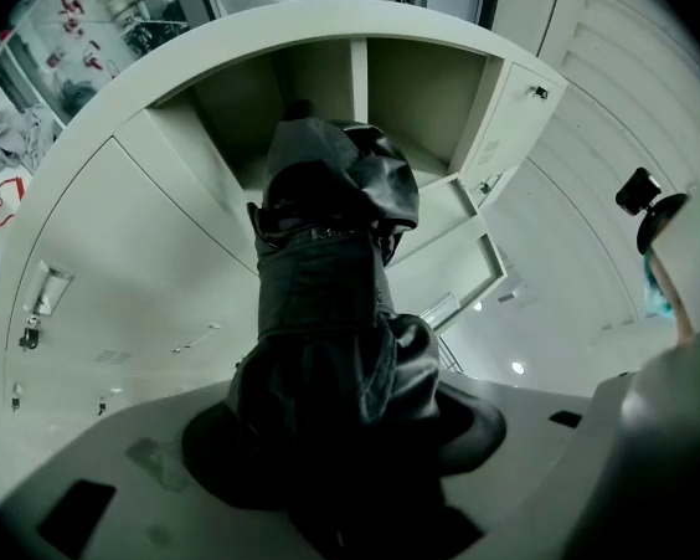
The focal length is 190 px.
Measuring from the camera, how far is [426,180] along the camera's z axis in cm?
34.9

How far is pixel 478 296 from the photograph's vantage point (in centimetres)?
34.0

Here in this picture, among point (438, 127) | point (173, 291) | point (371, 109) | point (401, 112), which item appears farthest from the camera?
point (371, 109)

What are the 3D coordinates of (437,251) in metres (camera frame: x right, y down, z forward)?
(0.161, -0.052, 0.327)

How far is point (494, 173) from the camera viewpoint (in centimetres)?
43.0

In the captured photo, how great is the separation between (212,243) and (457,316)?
1.312 feet

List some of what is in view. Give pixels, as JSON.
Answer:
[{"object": "umbrella", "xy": [328, 272]}]

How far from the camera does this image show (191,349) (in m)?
0.33

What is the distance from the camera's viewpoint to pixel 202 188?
0.12 m

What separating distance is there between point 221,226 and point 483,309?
4.12m

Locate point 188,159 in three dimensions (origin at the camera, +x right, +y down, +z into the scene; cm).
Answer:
(-13.7, -10.3, 11.0)

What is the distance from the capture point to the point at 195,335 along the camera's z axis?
292 mm

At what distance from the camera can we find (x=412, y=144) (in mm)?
393

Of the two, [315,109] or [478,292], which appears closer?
[315,109]

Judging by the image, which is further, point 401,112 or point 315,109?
point 401,112

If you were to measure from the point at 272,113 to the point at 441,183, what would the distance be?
0.45 m

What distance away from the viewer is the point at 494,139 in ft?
0.93

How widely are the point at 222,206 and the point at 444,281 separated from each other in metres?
0.36
